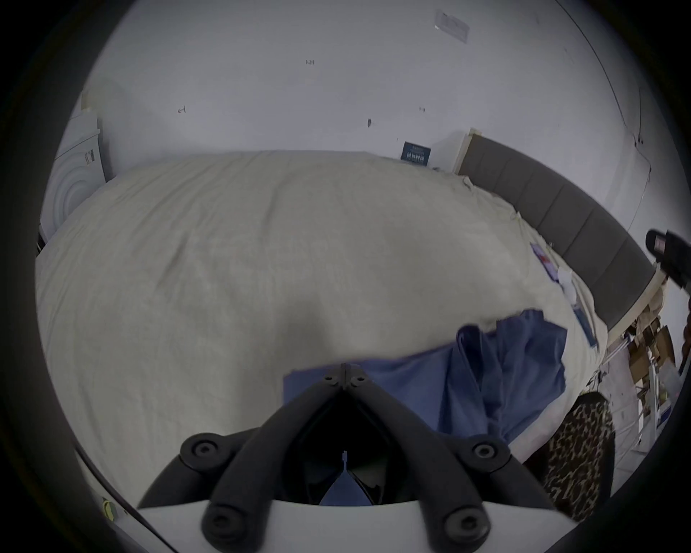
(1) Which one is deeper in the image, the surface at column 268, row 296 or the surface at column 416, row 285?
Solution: surface at column 416, row 285
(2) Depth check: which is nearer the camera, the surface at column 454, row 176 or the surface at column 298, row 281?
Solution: surface at column 298, row 281
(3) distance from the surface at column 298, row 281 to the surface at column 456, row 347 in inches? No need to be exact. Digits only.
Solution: 8
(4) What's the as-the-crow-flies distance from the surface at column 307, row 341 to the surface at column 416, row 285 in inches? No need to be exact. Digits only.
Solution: 7
